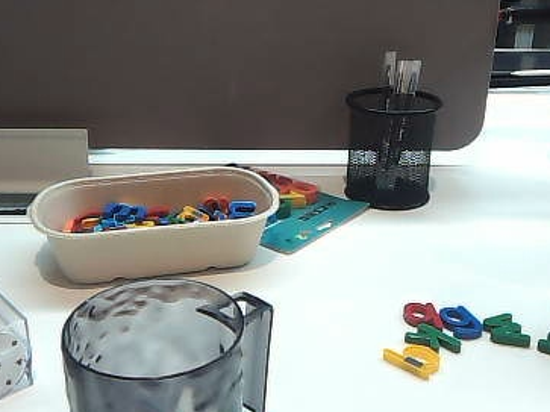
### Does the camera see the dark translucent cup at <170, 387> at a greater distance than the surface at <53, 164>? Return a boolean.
false

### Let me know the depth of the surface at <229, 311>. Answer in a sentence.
The surface at <229, 311> sits about 12.7 inches away.

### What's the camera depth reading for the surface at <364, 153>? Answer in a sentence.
The depth is 25.8 inches.

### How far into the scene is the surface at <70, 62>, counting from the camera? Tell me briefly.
Roughly 27.5 inches from the viewpoint.

